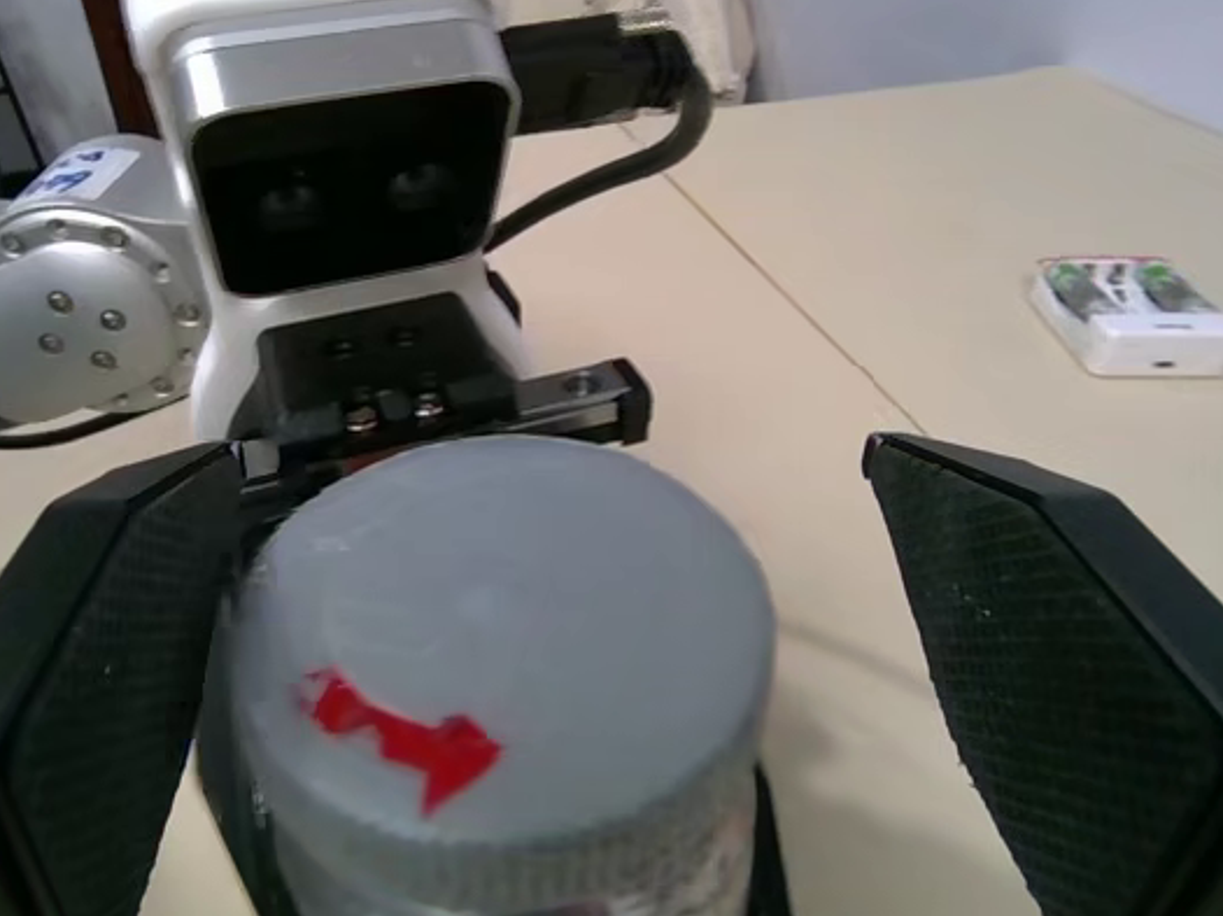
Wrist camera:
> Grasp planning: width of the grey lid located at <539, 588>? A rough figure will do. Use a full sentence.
The grey lid located at <539, 588> is roughly 5 centimetres across.
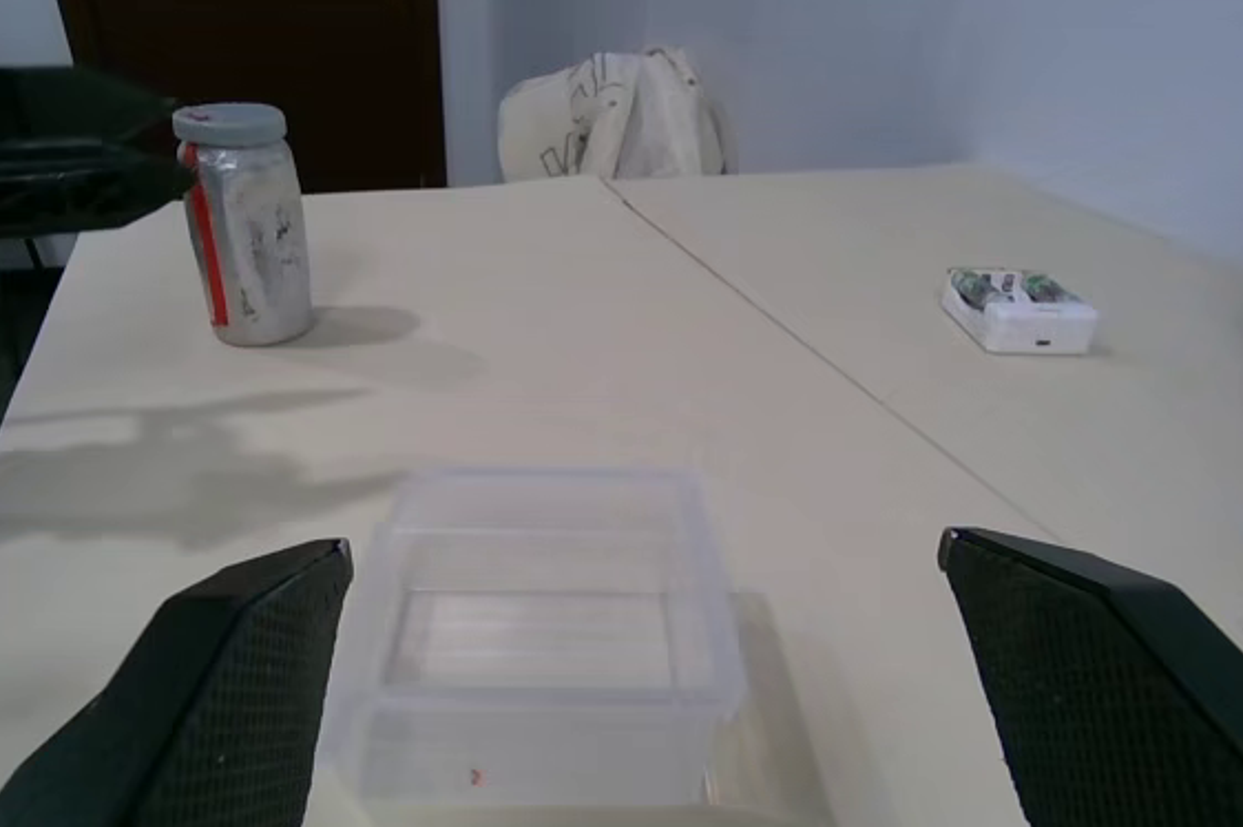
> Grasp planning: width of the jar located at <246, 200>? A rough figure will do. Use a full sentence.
The jar located at <246, 200> is roughly 5 centimetres across.
